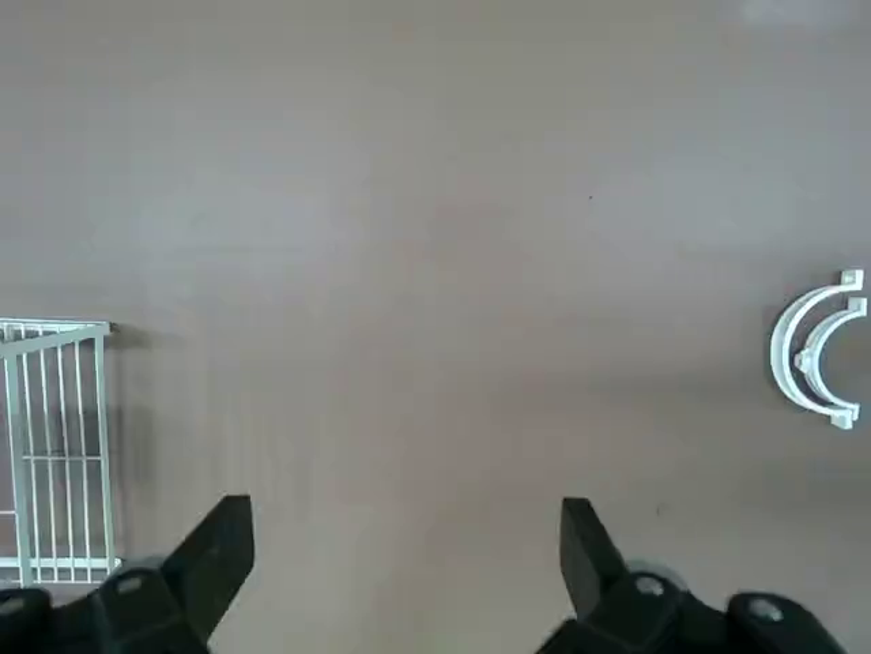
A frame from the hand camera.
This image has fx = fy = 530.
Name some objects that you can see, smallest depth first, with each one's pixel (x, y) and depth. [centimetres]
- white wire rack: [57, 521], 63.4 cm
- white curved plastic part: [843, 414], 63.8 cm

